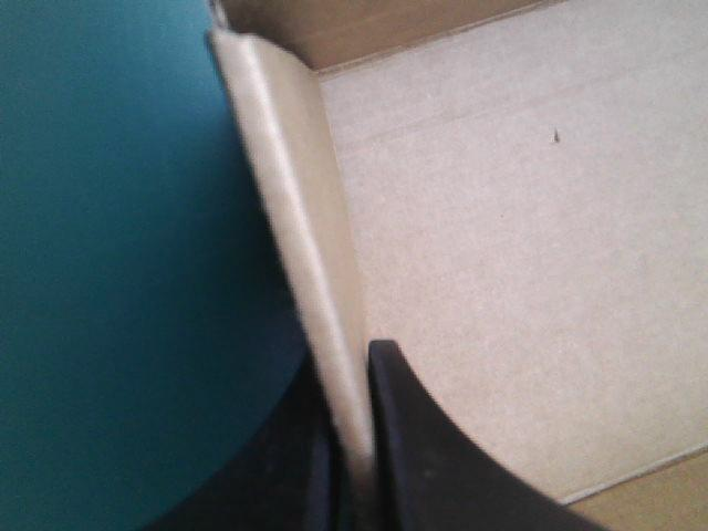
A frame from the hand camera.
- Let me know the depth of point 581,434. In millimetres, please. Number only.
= 200
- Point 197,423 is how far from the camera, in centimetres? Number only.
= 17.9
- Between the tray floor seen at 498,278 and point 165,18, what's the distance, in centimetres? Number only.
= 13.0
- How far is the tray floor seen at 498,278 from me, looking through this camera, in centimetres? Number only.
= 18.5
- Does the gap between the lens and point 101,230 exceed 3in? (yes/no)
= yes
